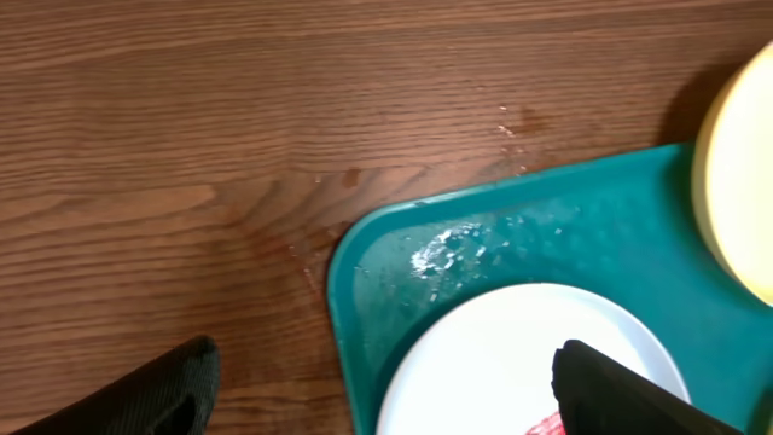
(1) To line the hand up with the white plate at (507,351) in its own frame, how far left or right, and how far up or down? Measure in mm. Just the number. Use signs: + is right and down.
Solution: (73, 104)
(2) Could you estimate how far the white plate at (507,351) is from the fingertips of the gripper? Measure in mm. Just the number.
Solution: 167
